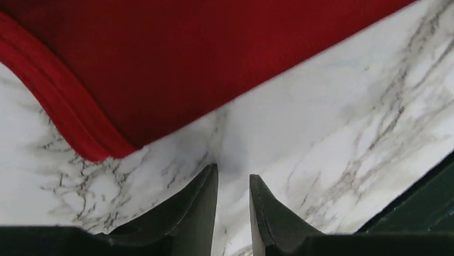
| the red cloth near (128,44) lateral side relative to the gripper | Left. |
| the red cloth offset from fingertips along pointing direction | 0.3 in. |
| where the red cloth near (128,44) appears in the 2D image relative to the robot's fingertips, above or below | Above. |
